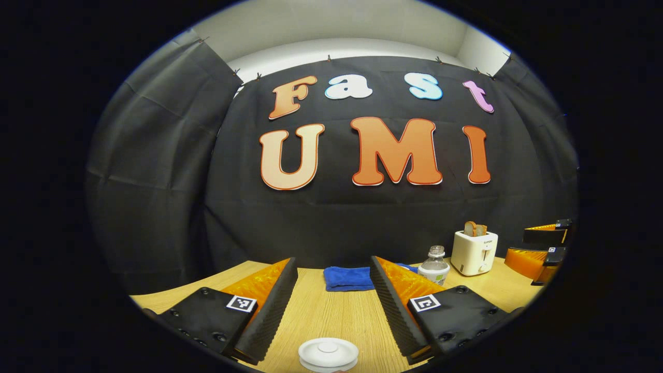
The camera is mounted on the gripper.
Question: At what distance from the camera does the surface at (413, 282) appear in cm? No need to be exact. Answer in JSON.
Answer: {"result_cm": 9}

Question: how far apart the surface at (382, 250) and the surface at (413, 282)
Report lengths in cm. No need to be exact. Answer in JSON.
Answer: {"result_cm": 52}

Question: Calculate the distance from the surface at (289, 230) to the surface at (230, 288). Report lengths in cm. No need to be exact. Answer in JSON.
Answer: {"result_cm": 56}

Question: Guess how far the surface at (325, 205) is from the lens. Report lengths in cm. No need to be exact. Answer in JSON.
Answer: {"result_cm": 60}

